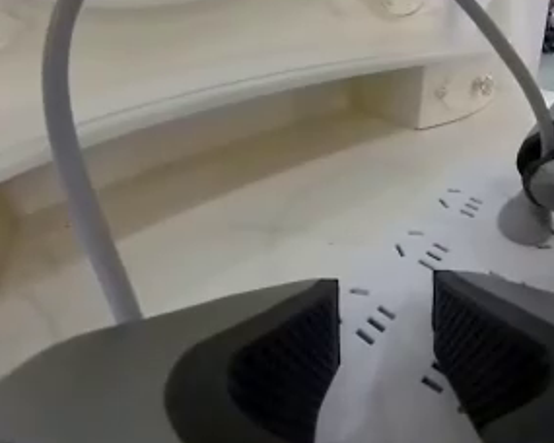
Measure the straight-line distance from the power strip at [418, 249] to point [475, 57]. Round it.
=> 23 centimetres.
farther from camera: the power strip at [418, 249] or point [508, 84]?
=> Point [508, 84].
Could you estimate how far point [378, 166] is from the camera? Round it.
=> 24 centimetres.
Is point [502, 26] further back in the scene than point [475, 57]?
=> Yes.
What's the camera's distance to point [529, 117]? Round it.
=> 26 centimetres.
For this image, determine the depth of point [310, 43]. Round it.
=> 27 centimetres.
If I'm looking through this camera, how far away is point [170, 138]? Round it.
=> 28 centimetres.
